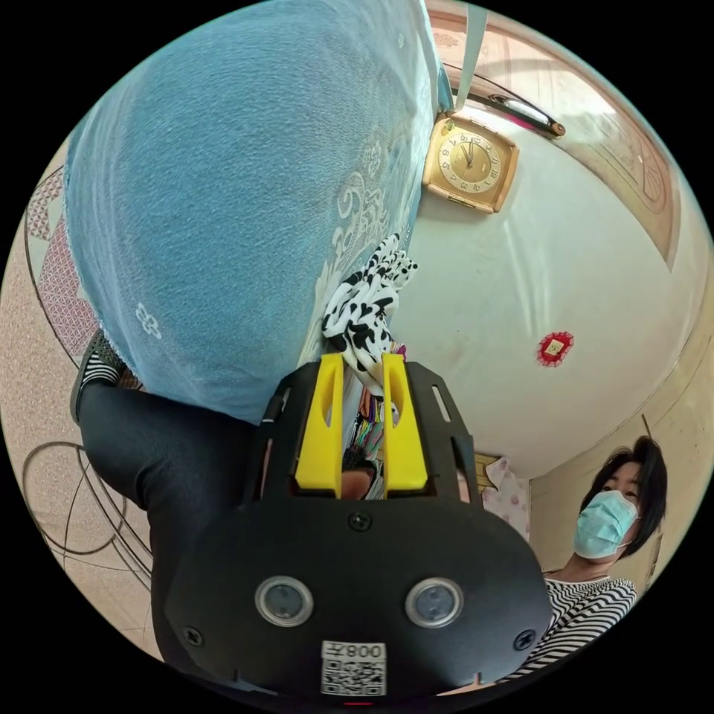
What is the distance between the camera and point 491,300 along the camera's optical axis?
3.289 feet

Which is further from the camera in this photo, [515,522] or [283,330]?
[515,522]

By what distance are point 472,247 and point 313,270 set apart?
3.476 ft

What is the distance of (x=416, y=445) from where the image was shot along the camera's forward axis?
72mm

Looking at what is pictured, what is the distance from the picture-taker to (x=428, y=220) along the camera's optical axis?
0.833m

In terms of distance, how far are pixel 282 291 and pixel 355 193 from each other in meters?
0.131

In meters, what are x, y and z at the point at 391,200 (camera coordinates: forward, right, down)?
(0.312, 0.057, -0.297)

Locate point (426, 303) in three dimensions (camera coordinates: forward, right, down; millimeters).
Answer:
(1154, 385, -344)

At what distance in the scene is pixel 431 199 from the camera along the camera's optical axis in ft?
2.484

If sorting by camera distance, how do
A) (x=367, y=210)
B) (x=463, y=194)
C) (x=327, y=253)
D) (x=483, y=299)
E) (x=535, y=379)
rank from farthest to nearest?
(x=535, y=379), (x=483, y=299), (x=463, y=194), (x=367, y=210), (x=327, y=253)

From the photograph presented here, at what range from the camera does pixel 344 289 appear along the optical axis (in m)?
0.206

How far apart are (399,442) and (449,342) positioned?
1.347 metres

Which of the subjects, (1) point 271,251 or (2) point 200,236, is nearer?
(2) point 200,236

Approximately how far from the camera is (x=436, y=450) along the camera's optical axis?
70 mm

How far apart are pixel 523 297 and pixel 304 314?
4.150ft

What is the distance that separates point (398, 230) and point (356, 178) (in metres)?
0.440

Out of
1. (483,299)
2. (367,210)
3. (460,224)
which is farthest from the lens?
(483,299)

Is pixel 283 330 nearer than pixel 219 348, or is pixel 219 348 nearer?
pixel 219 348

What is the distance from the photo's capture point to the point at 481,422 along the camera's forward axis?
1712mm

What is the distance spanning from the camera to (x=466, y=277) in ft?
3.176

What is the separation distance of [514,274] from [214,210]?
1244 mm

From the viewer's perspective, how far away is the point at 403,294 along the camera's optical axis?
1161mm

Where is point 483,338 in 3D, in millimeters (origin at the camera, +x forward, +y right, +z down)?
(1181, 774, -152)
